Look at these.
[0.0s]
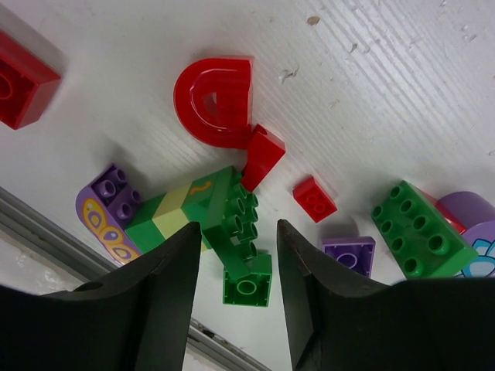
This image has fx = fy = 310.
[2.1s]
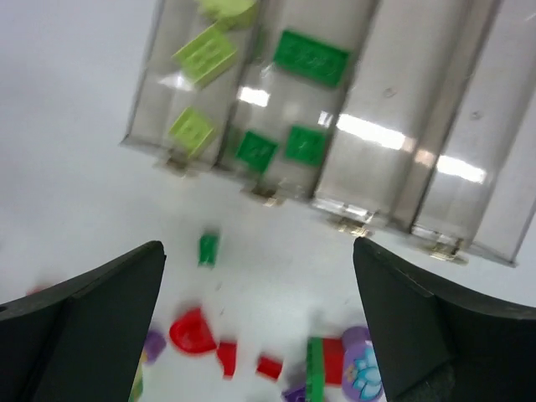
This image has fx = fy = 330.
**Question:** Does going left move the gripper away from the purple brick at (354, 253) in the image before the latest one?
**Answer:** Yes

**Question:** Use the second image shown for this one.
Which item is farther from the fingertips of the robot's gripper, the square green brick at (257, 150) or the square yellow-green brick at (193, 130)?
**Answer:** square yellow-green brick

